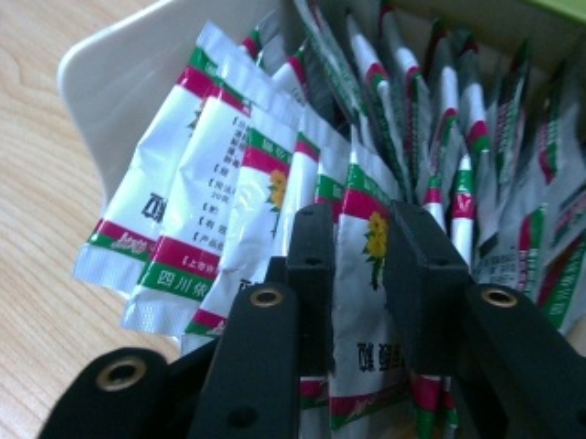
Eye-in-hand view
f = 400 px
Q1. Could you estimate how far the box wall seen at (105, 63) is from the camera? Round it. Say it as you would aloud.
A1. four inches

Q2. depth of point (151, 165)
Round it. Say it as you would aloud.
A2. five inches

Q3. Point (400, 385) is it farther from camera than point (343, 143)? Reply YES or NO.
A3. NO

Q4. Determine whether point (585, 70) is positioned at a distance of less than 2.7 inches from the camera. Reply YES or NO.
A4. NO

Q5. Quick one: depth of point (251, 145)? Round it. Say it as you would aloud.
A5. five inches

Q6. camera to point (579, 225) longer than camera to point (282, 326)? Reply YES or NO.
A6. YES

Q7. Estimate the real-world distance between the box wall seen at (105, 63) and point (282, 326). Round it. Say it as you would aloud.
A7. three inches

